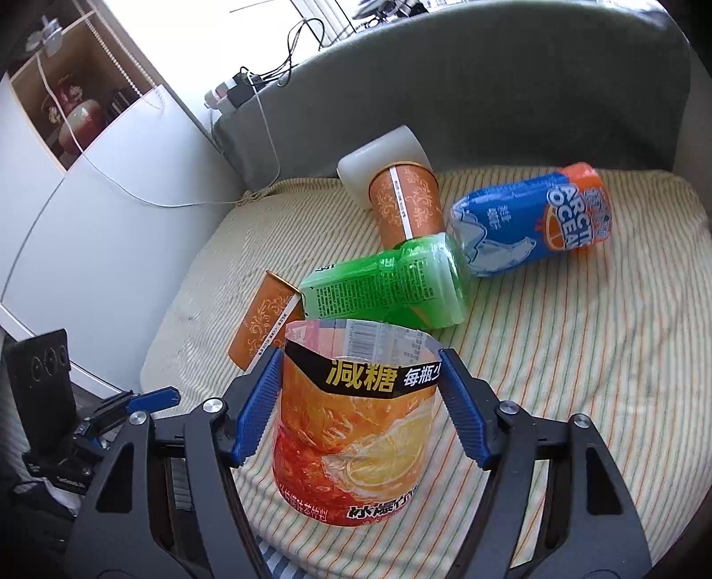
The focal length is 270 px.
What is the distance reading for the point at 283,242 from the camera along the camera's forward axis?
389 mm

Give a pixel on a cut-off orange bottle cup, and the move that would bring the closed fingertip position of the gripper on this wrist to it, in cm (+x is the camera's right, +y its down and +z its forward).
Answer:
(356,422), offset (-0.2, 1.5, -3.8)

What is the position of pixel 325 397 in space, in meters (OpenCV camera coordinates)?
(-0.012, 0.041, 0.091)

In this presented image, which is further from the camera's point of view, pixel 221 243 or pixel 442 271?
pixel 221 243

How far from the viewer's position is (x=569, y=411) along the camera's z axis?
119 millimetres

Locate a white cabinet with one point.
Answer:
(89, 222)

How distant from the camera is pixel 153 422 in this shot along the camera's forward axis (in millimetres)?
60

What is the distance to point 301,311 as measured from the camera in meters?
0.22

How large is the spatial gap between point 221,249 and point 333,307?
1.299ft

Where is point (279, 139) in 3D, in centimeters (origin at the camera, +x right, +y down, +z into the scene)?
(-14.2, -25.6, 43.2)

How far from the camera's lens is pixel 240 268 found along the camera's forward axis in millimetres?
411

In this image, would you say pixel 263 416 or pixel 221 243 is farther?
pixel 221 243

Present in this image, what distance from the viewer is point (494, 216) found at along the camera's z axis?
163mm

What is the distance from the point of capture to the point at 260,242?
42.2 centimetres

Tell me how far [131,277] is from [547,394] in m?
0.69

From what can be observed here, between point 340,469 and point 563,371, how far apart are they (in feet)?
0.49

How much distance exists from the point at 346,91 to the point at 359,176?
0.493ft

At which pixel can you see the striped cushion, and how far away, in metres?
(556, 356), 0.144 metres

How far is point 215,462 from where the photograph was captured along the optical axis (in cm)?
4.9

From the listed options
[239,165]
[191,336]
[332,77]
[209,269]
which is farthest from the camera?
[239,165]
